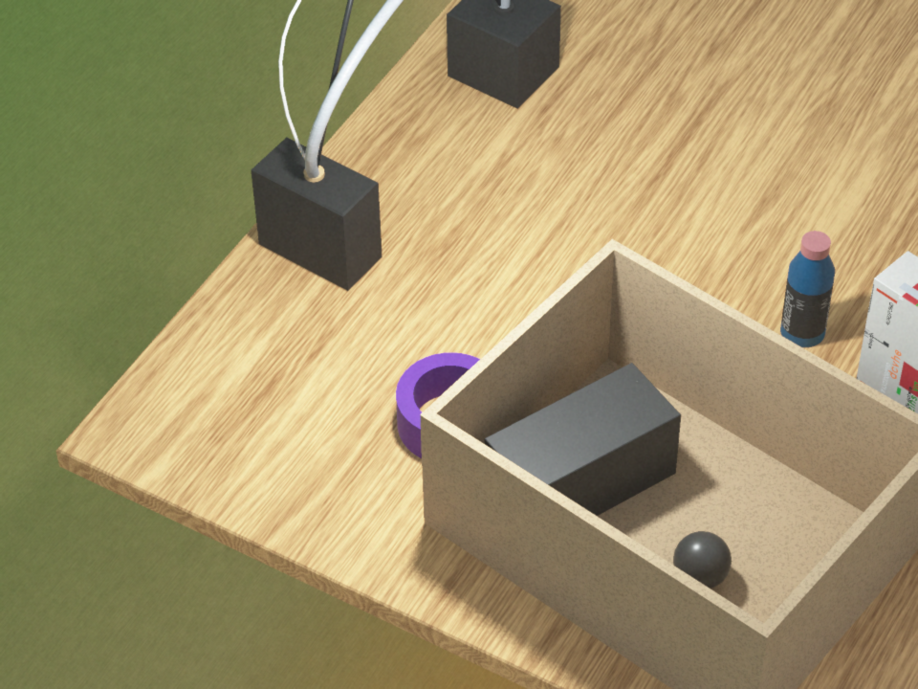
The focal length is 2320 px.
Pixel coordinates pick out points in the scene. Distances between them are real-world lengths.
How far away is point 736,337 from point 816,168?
0.43 meters

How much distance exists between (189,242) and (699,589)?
5.185 ft

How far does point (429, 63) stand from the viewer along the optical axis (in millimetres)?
2791

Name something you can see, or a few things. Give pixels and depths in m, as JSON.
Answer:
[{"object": "ball", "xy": [704, 558], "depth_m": 2.233}, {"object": "bottle", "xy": [808, 292], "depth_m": 2.418}]

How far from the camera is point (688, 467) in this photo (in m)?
2.37

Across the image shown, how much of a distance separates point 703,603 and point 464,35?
0.89 metres

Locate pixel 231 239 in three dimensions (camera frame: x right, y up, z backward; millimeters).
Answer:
(-340, 157, -3478)

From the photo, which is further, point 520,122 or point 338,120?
point 338,120

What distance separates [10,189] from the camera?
11.660ft

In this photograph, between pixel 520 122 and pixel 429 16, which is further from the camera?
pixel 429 16

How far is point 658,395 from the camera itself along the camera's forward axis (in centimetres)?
231.3

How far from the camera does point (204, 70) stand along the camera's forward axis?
3.73 meters

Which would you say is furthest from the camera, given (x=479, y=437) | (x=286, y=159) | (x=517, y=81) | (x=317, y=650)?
(x=317, y=650)

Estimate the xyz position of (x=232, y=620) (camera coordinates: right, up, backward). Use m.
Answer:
(-0.294, -0.359, -3.022)

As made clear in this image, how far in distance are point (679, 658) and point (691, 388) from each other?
13.76 inches

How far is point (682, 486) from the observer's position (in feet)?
7.73

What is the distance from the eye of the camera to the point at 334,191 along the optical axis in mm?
2478

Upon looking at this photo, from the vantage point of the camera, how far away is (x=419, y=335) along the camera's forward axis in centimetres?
250.1
